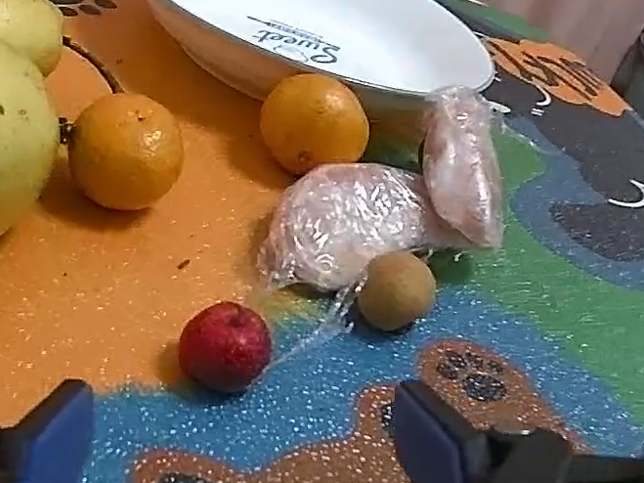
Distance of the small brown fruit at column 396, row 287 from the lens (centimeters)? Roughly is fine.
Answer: I'd estimate 23 centimeters.
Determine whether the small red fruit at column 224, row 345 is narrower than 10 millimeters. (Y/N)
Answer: N
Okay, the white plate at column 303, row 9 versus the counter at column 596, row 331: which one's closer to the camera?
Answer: It looks like the counter is nearer.
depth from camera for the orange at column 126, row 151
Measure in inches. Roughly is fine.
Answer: 9 inches from the camera.
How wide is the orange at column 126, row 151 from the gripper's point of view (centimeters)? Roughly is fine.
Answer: Looks like 4 centimeters.
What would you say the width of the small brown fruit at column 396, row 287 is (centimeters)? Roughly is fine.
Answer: roughly 3 centimeters
